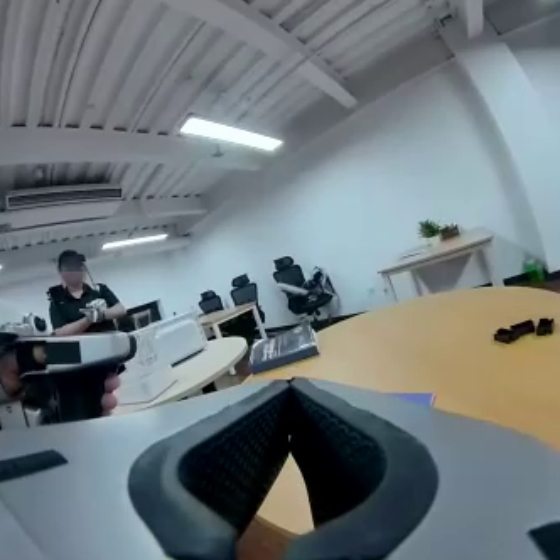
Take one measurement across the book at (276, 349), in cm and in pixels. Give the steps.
Real span ≈ 26.2 cm
Edge pixels: (249, 359), (315, 337)
Apparent span = sqrt((315 - 249)^2 + (359 - 337)^2) = 70 px
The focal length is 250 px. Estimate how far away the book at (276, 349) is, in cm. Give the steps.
Distance = focal length * real span / apparent span = 250 * 26.2 / 70 = 93.6 cm
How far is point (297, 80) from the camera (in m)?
2.562
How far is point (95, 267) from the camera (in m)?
4.339
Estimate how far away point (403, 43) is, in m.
2.343
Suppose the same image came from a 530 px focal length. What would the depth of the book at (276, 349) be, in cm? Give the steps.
Distance = focal length * real span / apparent span = 530 * 26.2 / 70 = 198.4 cm
